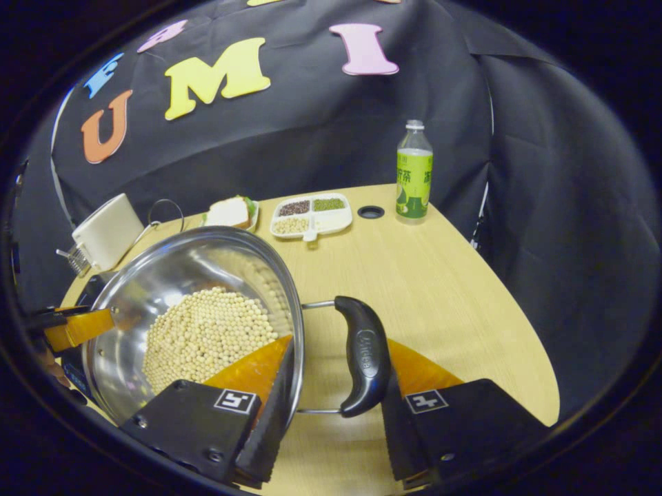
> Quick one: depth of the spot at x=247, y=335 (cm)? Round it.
About 18 centimeters.
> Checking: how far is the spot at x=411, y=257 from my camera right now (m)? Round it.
About 0.30 meters.
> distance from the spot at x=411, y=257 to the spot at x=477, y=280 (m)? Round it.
About 0.10 meters.
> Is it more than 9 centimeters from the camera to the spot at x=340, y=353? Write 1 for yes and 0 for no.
1
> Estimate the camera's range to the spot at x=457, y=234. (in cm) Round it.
About 33 centimeters.
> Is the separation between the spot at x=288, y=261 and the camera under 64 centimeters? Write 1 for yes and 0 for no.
1
